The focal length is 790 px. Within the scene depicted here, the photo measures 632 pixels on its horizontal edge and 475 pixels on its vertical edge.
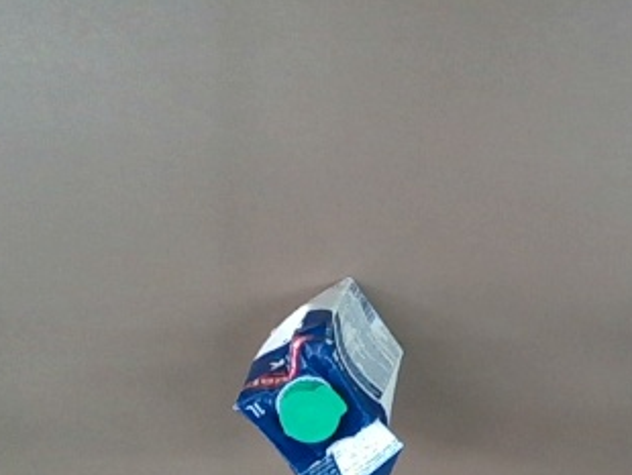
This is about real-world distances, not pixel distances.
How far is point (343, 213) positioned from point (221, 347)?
0.14 metres

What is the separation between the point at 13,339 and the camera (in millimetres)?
608

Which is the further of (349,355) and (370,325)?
(370,325)

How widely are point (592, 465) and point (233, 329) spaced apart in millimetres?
294

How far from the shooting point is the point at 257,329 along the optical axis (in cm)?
58.9

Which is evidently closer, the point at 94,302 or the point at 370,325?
the point at 370,325

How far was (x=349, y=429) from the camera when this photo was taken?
1.302 feet

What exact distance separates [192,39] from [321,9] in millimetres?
90

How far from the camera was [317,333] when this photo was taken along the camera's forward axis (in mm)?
436

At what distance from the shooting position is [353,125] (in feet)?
1.85

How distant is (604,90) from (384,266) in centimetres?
19.8

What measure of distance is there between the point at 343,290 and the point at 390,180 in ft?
0.29

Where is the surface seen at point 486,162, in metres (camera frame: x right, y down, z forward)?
(0.121, -0.053, 0.558)

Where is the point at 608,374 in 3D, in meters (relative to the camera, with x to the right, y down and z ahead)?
(0.220, 0.102, 0.569)

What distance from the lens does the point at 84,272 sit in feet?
1.96

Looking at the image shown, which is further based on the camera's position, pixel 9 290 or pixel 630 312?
pixel 9 290

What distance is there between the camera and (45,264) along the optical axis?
1.961 feet

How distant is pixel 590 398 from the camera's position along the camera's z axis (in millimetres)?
572

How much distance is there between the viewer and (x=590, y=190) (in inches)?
21.80

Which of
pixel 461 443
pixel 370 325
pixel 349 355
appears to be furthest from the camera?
pixel 461 443

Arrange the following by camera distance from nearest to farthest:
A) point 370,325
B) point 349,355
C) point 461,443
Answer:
point 349,355 → point 370,325 → point 461,443

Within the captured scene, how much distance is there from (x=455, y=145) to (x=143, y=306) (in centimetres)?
25.5

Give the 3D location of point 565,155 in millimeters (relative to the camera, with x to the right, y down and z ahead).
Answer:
(177, -58, 553)
